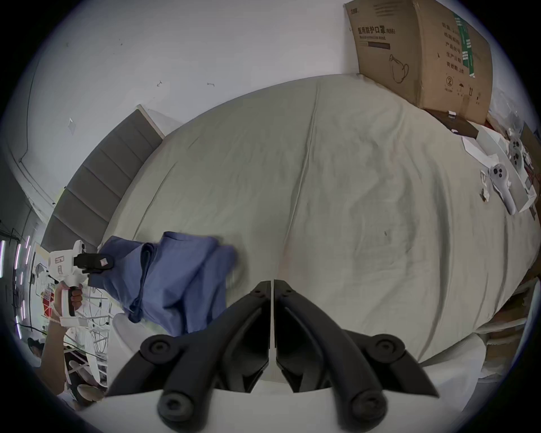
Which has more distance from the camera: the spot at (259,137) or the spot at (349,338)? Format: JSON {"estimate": "spot at (259,137)"}
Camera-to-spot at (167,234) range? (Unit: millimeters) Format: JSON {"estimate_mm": 304}
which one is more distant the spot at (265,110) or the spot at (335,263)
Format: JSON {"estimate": "spot at (265,110)"}
